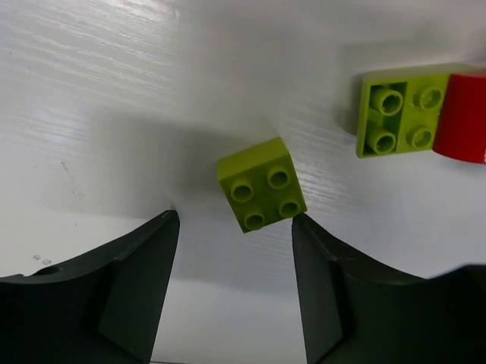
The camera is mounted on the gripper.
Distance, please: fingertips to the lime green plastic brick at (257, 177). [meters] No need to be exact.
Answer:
0.03
